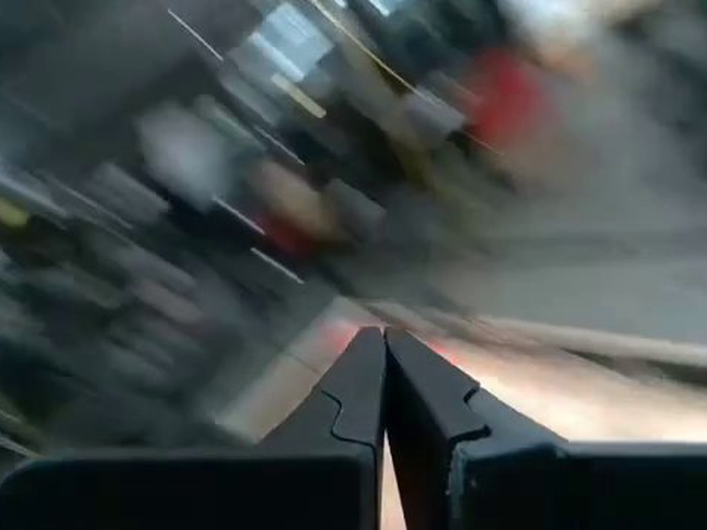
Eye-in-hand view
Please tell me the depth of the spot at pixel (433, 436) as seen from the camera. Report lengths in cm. 6.7 centimetres
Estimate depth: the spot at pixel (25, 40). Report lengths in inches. 108.8 inches
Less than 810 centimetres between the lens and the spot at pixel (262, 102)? yes
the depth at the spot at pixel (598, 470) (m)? 0.034 metres
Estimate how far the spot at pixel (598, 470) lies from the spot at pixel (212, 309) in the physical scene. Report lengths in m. 3.420 metres
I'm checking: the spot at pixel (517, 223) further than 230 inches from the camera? no
